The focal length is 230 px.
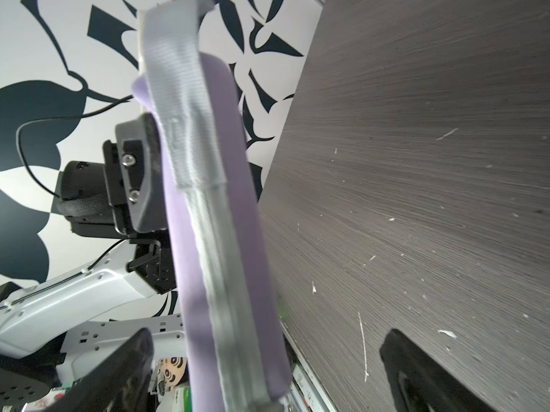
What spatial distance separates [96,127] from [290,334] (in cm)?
58.5

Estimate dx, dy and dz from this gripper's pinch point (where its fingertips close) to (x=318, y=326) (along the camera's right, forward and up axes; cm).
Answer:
(7.2, 29.9, -14.1)

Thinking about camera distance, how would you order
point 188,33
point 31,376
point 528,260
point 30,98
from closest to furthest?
point 188,33
point 528,260
point 31,376
point 30,98

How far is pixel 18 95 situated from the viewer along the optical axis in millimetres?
453

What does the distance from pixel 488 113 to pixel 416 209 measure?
119 mm

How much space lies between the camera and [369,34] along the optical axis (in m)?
0.44

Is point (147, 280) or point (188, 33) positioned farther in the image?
point (147, 280)

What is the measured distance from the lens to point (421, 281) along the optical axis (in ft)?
0.89

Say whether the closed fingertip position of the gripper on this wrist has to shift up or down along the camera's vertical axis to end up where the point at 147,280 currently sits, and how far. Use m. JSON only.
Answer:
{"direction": "down", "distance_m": 0.027}

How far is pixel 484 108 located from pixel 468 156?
0.165ft

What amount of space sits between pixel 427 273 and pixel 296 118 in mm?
462

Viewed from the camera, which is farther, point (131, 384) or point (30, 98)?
point (30, 98)

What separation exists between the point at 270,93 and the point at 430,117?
447 mm

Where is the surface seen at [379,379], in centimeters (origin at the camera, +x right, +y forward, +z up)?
(13.2, 29.0, -20.5)

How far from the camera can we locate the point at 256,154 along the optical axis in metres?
0.68

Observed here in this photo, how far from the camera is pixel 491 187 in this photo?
0.771ft

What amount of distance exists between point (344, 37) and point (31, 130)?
2.223ft

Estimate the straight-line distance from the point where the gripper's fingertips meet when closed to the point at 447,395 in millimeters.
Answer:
56

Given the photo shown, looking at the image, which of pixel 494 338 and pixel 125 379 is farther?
pixel 494 338

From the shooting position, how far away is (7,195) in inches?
19.24

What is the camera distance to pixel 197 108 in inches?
3.05

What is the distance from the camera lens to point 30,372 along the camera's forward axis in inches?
11.14

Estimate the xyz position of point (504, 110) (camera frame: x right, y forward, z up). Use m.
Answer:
(0.239, 0.239, 0.093)

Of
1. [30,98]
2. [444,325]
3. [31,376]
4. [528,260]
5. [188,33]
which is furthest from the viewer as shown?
[30,98]

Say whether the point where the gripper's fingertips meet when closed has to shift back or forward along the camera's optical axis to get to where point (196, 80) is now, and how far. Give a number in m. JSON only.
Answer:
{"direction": "back", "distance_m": 0.018}

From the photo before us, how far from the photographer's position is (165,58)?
7.6 centimetres

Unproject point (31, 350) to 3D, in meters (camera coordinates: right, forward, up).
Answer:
(-0.293, 0.278, -0.163)
